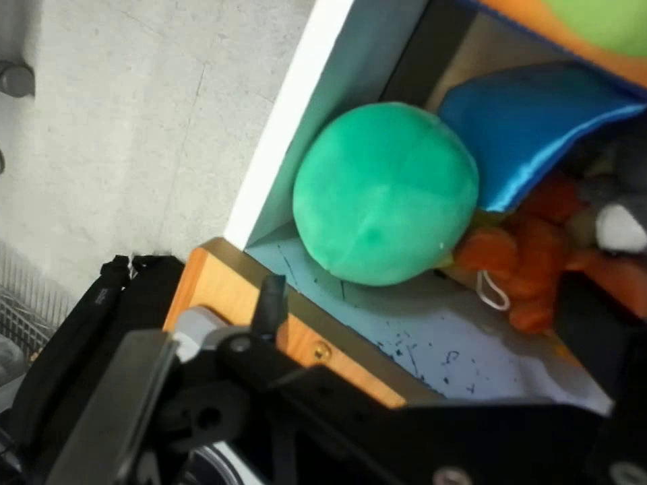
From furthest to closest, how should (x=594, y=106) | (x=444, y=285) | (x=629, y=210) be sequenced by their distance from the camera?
(x=444, y=285)
(x=629, y=210)
(x=594, y=106)

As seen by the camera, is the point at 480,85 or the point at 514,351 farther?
the point at 514,351

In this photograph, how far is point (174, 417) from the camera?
95 millimetres

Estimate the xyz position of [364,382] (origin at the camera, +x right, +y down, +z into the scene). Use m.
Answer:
(0.008, 0.027, 0.096)

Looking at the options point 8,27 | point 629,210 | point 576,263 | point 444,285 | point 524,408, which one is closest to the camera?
point 524,408

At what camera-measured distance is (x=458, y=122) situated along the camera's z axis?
177 mm

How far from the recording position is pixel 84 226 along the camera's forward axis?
3.696ft

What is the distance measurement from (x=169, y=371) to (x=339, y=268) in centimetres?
9.1

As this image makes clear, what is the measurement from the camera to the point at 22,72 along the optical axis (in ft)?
3.368

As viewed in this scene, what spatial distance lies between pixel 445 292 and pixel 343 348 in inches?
2.50

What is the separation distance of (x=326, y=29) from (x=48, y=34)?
1039 mm

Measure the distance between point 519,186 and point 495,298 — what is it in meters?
0.071

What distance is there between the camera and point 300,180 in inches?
7.25

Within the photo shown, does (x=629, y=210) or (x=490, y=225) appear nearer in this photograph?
(x=629, y=210)

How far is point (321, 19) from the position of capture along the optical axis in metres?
0.153

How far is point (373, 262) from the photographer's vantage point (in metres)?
0.173

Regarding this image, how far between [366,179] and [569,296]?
2.92 inches

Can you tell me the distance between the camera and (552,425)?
0.092 m

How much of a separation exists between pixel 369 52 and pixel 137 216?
3.102ft

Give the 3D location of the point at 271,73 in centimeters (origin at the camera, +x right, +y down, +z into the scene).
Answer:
(-8.1, -26.6, 78.1)

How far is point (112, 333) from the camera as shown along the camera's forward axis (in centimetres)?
86.7

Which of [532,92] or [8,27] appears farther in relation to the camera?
[8,27]

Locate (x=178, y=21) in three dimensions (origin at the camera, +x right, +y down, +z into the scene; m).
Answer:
(-0.238, -0.366, 0.832)
